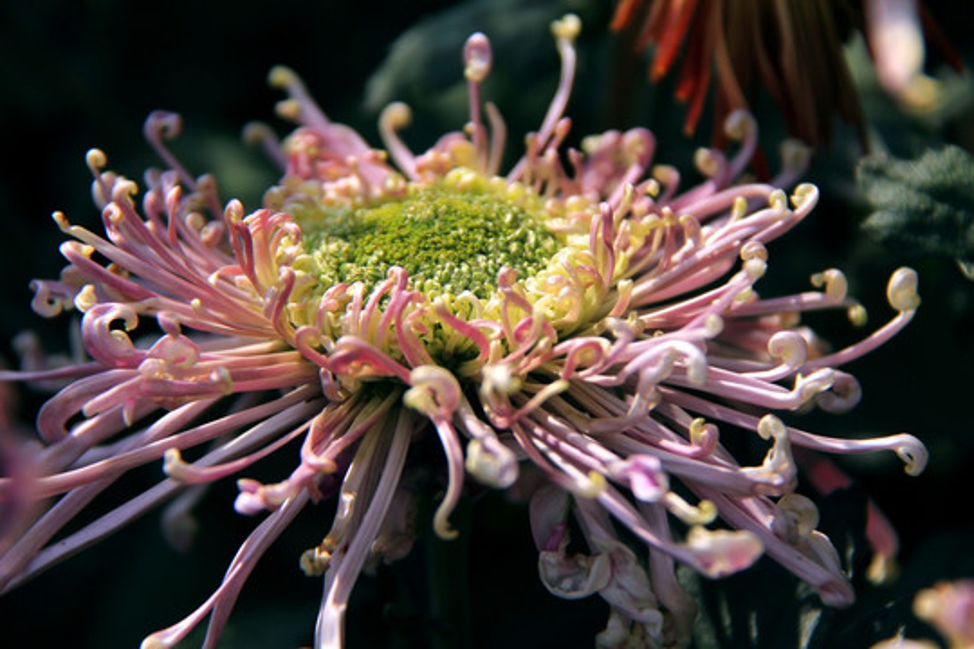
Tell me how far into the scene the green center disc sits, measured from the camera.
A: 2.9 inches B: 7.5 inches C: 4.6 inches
B
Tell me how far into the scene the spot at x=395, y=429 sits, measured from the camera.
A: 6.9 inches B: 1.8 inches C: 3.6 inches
A
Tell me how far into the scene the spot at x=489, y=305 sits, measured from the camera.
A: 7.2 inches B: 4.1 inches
A
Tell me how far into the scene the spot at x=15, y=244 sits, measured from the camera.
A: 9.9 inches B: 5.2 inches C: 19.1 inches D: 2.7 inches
A
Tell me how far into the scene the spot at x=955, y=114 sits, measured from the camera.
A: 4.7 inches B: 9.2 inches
B
